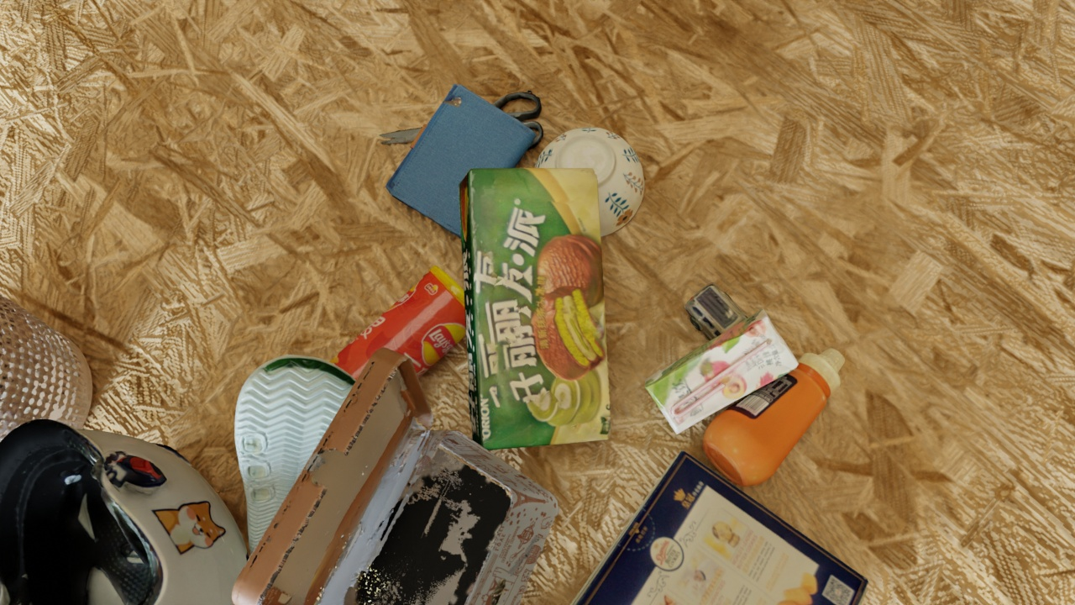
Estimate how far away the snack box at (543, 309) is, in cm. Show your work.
Opposite edges: (528, 168), (542, 446)
Real size across the view ≈ 24.3 cm
Size in the image = √((542 − 528)² + (446 − 168)²) = 278 px
Focal length ≈ 770 px
Distance from the camera = focal length × real size ÷ size in the image = 770 × 24.3 ÷ 278 = 67.3 cm
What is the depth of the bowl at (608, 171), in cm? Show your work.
Opposite edges: (556, 137), (632, 218)
Real size across the view ≈ 10.9 cm
Size in the image = √((632 − 556)² + (218 − 137)²) = 111 px
Distance from the camera = focal length × real size ÷ size in the image = 770 × 10.9 ÷ 111 = 75.6 cm
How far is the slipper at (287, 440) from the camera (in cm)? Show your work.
Opposite edges: (352, 377), (249, 549)
Real size across the view ≈ 16.4 cm
Size in the image = √((352 − 249)² + (549 − 377)²) = 200 px
Distance from the camera = focal length × real size ÷ size in the image = 770 × 16.4 ÷ 200 = 63.1 cm
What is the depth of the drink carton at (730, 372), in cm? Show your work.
Opposite edges: (661, 411), (781, 336)
Real size across the view ≈ 12.3 cm
Size in the image = √((781 − 661)² + (411 − 336)²) = 142 px
Distance from the camera = focal length × real size ÷ size in the image = 770 × 12.3 ÷ 142 = 66.7 cm
